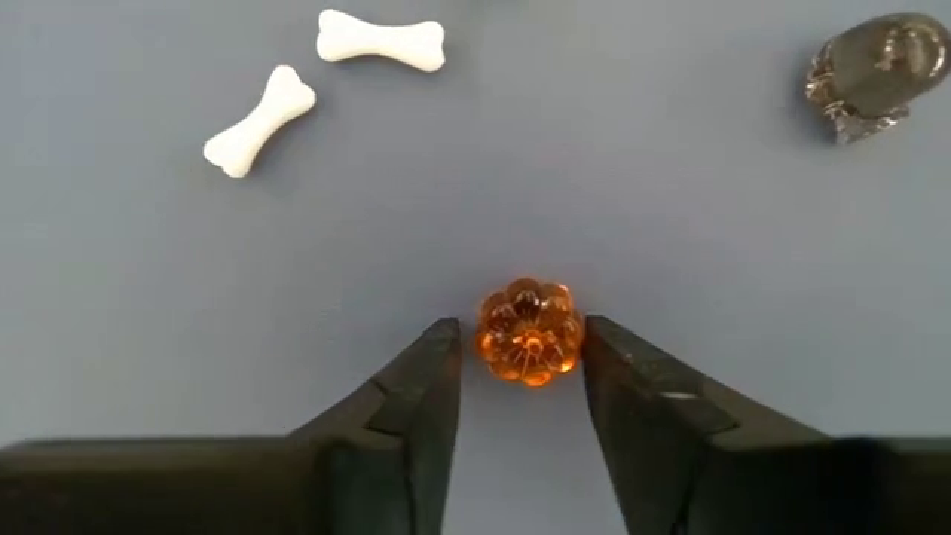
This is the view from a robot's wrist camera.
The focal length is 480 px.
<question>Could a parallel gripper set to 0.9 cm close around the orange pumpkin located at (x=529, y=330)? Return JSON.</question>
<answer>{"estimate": false}</answer>
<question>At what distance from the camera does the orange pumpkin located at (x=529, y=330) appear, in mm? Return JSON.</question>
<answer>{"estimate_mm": 98}</answer>
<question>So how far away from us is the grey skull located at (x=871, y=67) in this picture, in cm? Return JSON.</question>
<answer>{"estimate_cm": 8.7}</answer>
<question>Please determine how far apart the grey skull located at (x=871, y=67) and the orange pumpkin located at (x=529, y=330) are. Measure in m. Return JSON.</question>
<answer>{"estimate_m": 0.080}</answer>
